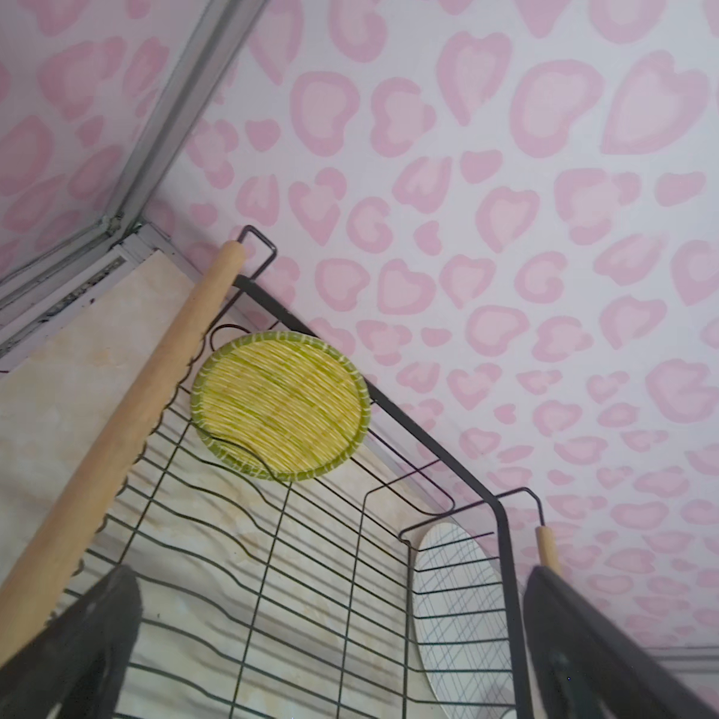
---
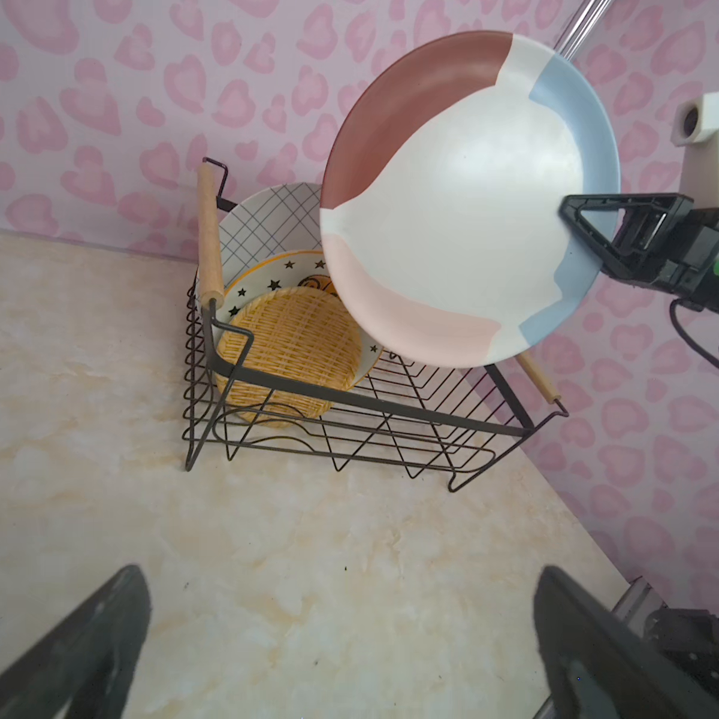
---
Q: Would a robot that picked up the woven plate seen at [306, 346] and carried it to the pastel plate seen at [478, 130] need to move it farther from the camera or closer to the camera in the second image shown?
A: closer
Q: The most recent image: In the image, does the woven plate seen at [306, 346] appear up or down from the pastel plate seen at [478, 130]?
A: down
